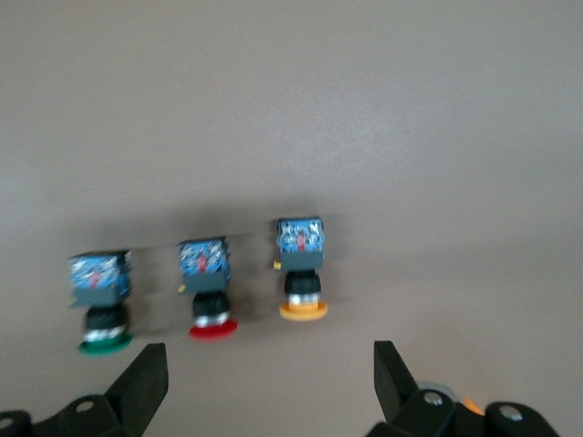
### Determine whether the surface at [236, 364] is located at a distance greater than 40 cm from the camera.
no

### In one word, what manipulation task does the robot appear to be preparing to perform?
Pressing

### How far does the surface at [425, 351] lie from the point of view of this shot?
31.7 cm

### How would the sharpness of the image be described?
Slightly blurry

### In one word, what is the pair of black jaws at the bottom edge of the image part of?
Gripper

### the depth at the surface at [356, 58]?
28.7 cm

